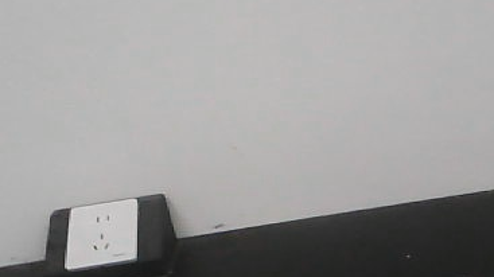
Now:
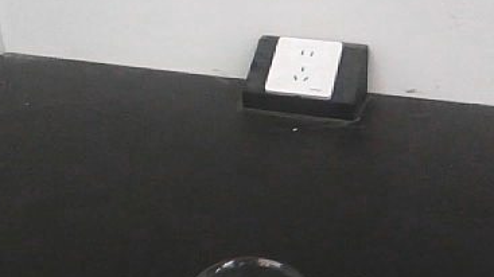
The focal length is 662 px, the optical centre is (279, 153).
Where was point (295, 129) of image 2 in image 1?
out of view
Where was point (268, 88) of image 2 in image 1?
[69, 266]
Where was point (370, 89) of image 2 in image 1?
[179, 234]
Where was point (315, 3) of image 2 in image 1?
[99, 167]
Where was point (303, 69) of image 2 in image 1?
[102, 236]
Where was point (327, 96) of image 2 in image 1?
[133, 257]
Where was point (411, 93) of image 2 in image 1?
[219, 228]
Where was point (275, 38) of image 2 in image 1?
[66, 211]
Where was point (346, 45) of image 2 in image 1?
[141, 199]
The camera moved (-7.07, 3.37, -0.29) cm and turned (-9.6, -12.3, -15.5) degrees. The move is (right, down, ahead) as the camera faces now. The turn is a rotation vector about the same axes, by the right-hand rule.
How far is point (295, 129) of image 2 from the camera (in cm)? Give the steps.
In image 1: out of view, so can't triangulate
Estimated depth ≈ 79.0 cm
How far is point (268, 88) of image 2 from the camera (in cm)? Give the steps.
In image 1: (69, 266)
Lens distortion: small
With the camera's turn undone = (69, 266) rotated by (9.6, 12.3, 15.5) degrees = (211, 114)
Parallax in x = 211 − 268 = -57 px
Pixels from centre = 211 − 279 = -68 px
Depth = (focal length × move right − pixels from centre × move ahead) / parallax = (662 × (-7.07) − (-68) × (-0.29)) / (-57) = (-4680.34 − 19.72) / (-57) = -4700.06 / (-57) = 82.5 cm
